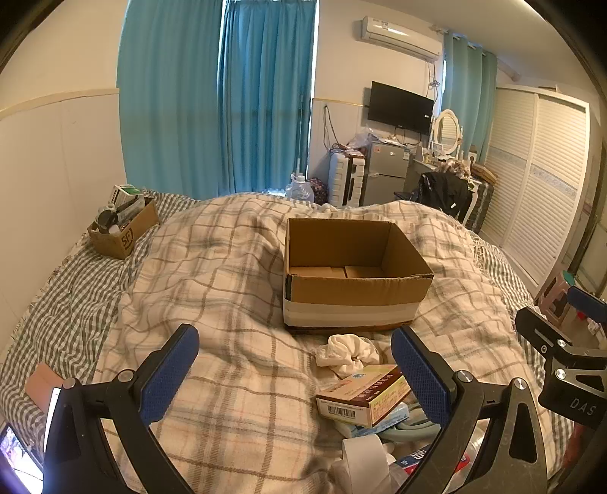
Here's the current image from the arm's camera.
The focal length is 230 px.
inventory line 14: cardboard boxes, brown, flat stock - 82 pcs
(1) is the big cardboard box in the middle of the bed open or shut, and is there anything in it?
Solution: open and empty
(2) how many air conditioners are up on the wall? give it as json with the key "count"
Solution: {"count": 1}
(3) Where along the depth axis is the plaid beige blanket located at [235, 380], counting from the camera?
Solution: 8.4 in
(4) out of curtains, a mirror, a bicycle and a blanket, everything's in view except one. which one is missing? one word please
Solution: bicycle
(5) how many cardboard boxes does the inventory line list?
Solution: the inventory line lists 82 pcs.
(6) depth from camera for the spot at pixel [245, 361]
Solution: 9.3 in
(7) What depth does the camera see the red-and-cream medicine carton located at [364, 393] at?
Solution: 7.8 in
